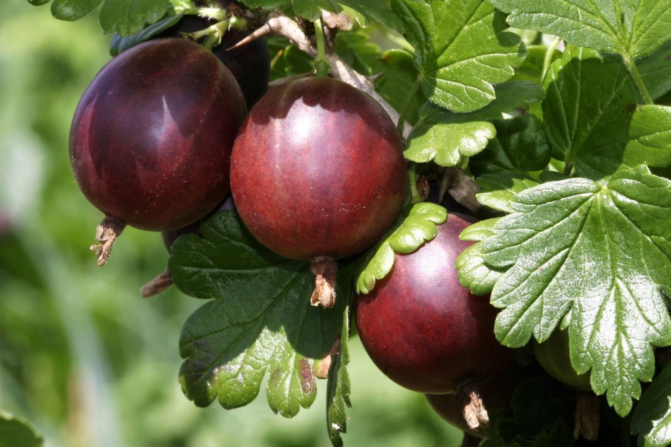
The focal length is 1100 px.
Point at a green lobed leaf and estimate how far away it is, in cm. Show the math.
Pixel: (249, 320)
Edge pixels: (206, 221), (291, 416)
Size in pixels = sqrt((291 - 206)^2 + (416 - 221)^2) = 213 px
True size ≈ 2.7 cm
Distance = focal length * true size / size in pixels = 1100 * 2.7 / 213 = 13.9 cm
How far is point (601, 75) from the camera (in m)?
0.125
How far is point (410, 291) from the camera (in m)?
0.122
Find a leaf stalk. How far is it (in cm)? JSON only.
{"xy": [407, 105], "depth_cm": 13.1}
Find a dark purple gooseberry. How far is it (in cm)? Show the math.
Pixel: (317, 174)
Edge pixels: (313, 77), (325, 304)
Size in pixels = sqrt((325 - 313)^2 + (304 - 77)^2) = 227 px
True size ≈ 2.5 cm
Distance = focal length * true size / size in pixels = 1100 * 2.5 / 227 = 12.1 cm
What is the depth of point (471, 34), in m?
0.124
